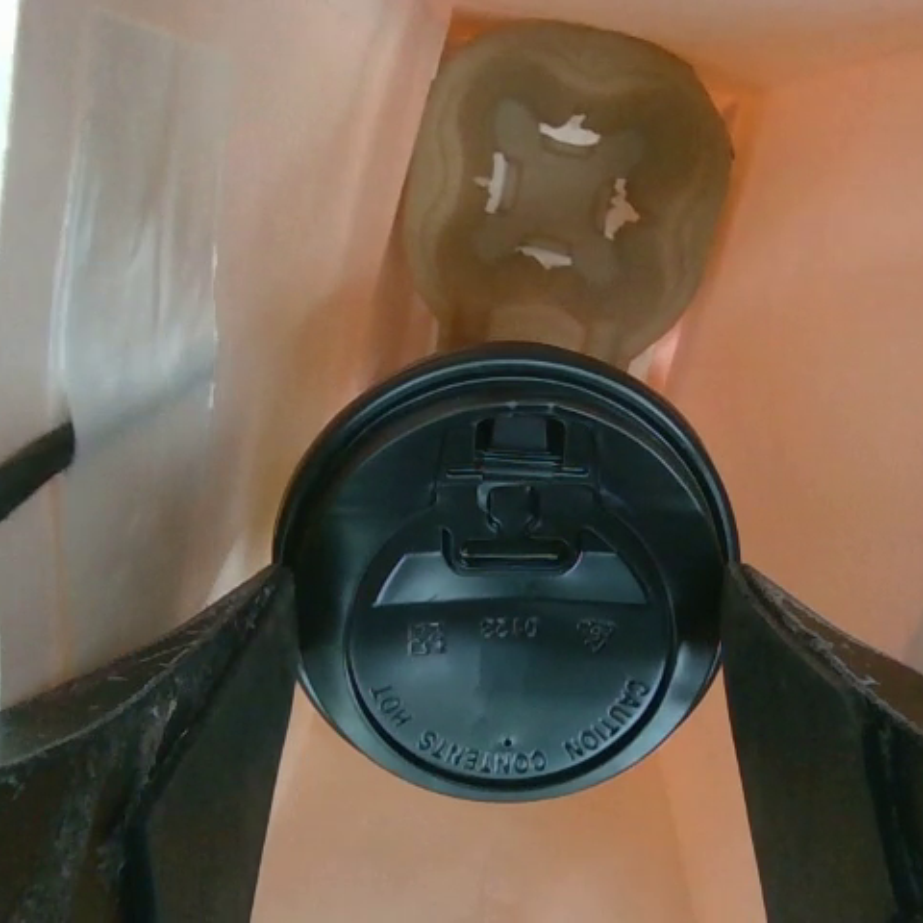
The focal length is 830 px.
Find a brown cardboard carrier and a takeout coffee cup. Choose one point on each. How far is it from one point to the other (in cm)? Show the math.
Brown cardboard carrier: pixel (568, 183), depth ≈ 22.3 cm
Takeout coffee cup: pixel (504, 560), depth ≈ 14.4 cm
Difference in the image plane ≈ 9.3 cm
Depth difference = 22.3 - 14.4 = 7.9 cm
Distance = √(difference in the image plane² + depth difference²) = √(9.3² + 7.9²) = 12.2 cm
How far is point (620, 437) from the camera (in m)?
0.139
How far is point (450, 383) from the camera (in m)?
0.141
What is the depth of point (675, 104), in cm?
21.5
